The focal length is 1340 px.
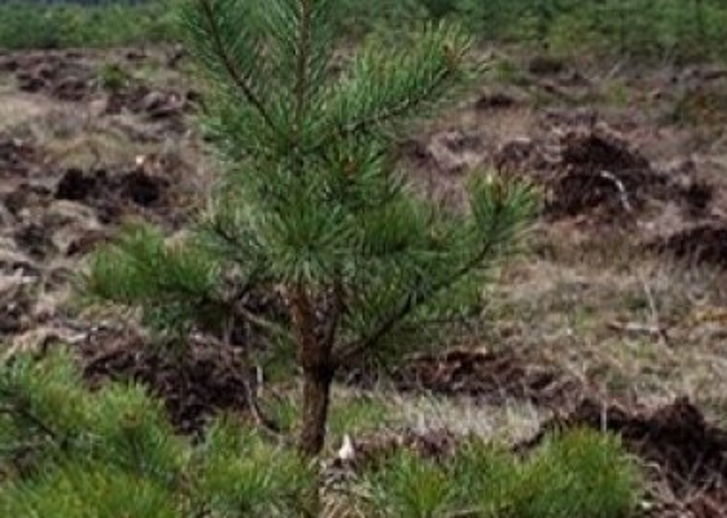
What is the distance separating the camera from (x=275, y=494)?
2.14 m

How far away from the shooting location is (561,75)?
20.0 m

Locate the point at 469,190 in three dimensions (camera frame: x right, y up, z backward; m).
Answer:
(0.20, 0.13, -2.50)

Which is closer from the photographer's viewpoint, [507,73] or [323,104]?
[323,104]

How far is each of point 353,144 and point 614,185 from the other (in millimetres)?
8511

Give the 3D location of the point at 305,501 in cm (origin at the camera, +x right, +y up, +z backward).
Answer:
(-10, -42, -229)

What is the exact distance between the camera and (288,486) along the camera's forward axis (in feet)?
7.12

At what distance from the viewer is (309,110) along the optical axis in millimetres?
2333

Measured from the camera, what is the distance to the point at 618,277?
335 inches

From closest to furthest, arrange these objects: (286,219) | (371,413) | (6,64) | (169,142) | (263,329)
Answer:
(286,219)
(263,329)
(371,413)
(169,142)
(6,64)

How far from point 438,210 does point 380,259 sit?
8.2 inches

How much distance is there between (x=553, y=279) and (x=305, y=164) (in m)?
6.33

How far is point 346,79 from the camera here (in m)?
2.39

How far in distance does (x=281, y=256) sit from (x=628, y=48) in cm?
1867

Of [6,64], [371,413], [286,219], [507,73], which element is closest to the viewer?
[286,219]

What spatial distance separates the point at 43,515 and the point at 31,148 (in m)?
12.9

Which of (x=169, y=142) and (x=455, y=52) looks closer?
(x=455, y=52)

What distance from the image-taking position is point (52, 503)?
1940 mm

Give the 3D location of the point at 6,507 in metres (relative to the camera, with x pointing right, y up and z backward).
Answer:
(-0.54, -0.38, -2.03)

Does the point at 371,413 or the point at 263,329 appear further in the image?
the point at 371,413

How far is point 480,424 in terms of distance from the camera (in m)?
5.39

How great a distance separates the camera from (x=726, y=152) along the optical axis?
13703mm

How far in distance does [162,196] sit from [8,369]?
356 inches
